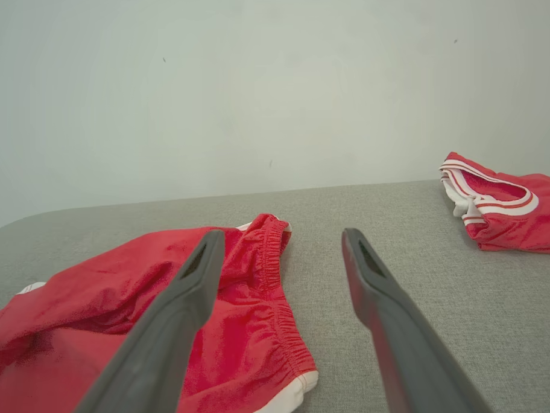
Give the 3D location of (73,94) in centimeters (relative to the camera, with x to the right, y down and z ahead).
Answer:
(-46.4, -25.8, 71.6)

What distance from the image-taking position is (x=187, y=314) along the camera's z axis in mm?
77

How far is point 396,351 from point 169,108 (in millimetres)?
721

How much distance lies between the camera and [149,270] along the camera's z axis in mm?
238

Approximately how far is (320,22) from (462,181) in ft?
1.305

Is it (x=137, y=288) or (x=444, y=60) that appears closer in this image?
(x=137, y=288)

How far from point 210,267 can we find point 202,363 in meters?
0.138

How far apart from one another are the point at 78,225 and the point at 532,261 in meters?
0.614

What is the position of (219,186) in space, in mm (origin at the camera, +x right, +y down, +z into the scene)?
(-136, -48, 740)

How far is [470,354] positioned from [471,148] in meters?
0.540

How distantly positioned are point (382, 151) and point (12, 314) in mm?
633

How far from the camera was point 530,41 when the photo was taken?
1.655 ft

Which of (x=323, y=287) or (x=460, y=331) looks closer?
(x=460, y=331)

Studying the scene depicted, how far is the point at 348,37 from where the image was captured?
0.565 m

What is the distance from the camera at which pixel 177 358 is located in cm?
6.8

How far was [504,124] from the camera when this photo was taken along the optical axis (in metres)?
0.565

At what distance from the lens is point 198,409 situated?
16.7 cm

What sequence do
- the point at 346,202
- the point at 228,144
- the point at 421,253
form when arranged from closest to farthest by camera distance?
the point at 421,253 < the point at 346,202 < the point at 228,144

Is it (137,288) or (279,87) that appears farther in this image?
(279,87)

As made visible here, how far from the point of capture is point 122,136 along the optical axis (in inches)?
28.90

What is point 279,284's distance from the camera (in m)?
0.265

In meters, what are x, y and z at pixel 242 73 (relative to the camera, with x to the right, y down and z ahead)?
(-0.064, -0.272, 0.628)

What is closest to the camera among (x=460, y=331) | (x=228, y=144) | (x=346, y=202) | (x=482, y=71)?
(x=460, y=331)
